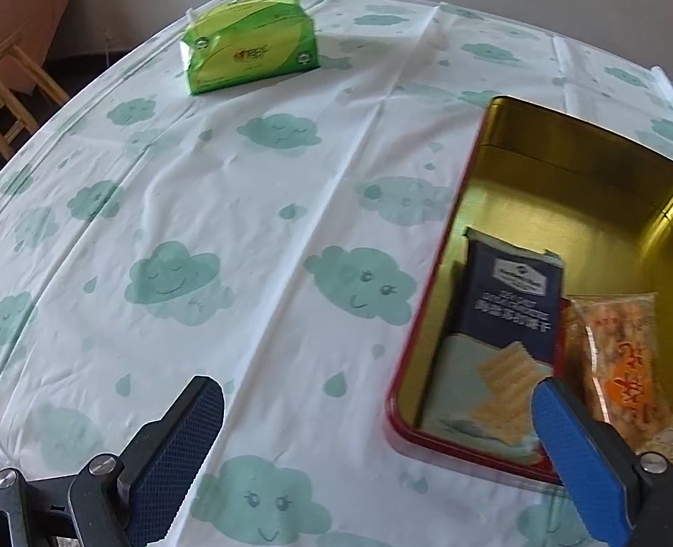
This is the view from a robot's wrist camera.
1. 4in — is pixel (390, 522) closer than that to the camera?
No
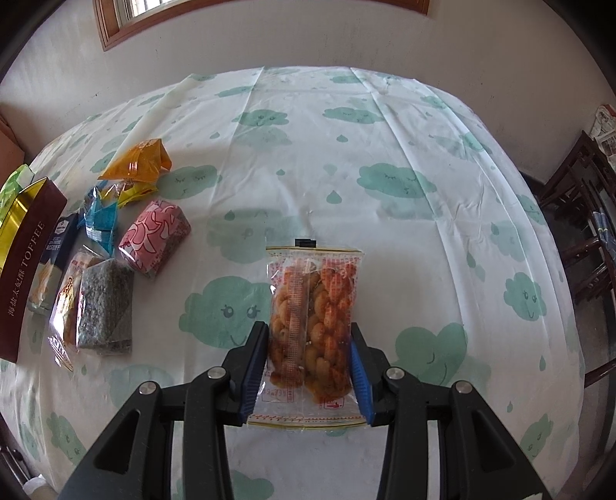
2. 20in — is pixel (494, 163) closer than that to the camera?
Yes
